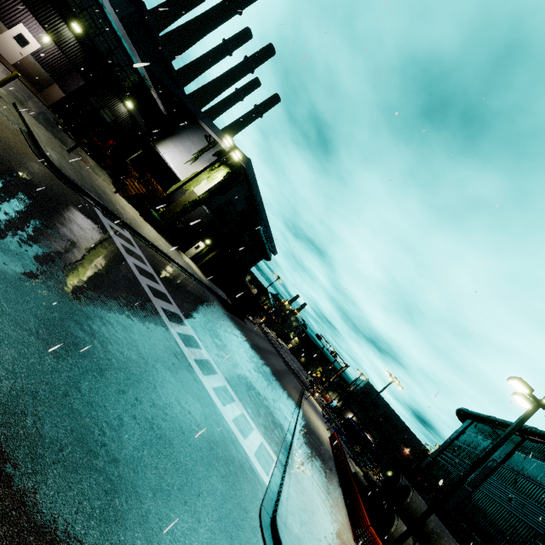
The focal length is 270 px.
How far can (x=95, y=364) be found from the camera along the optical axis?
5.82 metres

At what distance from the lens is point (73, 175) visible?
530 inches

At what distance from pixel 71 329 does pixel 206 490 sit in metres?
4.68

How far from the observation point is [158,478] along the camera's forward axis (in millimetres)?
5168

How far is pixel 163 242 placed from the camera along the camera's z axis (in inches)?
945

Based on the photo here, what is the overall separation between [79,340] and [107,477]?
288 cm

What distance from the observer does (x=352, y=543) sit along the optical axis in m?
11.7

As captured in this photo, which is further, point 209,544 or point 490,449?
point 490,449

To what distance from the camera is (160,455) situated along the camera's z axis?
18.5 feet

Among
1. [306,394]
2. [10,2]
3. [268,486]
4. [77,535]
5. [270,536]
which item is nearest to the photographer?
[77,535]

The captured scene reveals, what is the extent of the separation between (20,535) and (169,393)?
476cm

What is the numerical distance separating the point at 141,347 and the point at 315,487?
10.7 metres

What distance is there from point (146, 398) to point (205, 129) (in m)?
27.9

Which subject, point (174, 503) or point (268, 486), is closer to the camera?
point (174, 503)

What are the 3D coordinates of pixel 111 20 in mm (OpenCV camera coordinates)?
(-11625, -18223, 19734)

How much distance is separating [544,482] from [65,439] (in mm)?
29880

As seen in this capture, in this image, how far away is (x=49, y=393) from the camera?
14.4ft

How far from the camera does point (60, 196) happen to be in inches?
428

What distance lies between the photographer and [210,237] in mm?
31641

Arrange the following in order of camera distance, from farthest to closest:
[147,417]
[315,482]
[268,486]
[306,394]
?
[306,394] → [315,482] → [268,486] → [147,417]

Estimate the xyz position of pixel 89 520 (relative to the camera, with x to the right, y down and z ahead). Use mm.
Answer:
(-2426, 3297, 3619)

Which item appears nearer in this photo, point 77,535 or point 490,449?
point 77,535

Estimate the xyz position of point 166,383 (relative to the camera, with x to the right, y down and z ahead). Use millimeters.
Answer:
(-3065, 3213, 7879)
